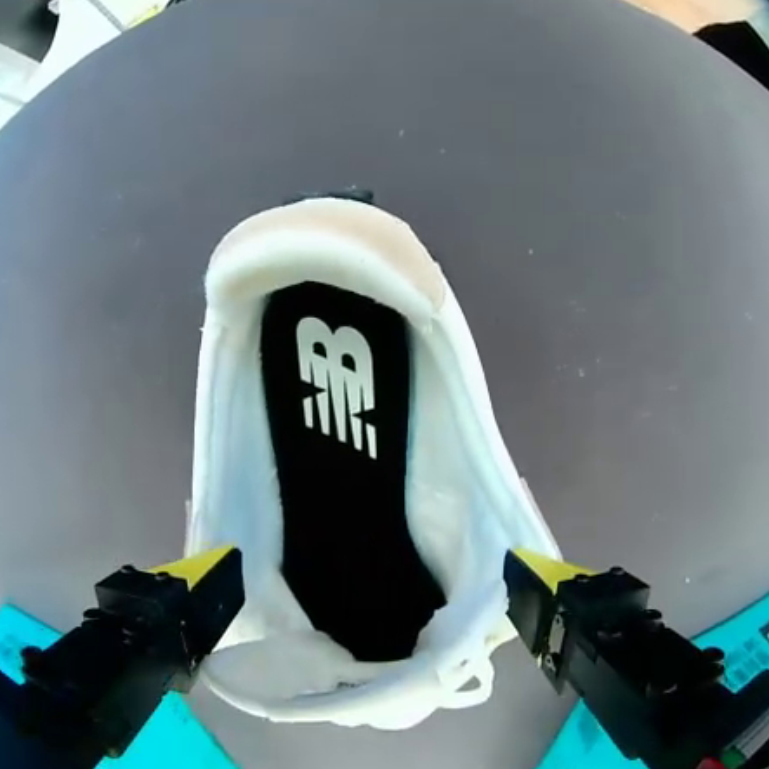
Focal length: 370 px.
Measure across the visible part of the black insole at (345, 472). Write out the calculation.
True size ≈ 5.6 cm
Edges: (279, 481), (405, 464)
Size in the image = √((405 - 279)² + (481 - 464)²) = 127 px
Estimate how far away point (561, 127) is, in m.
0.147
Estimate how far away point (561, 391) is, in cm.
18.2
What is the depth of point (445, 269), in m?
0.173
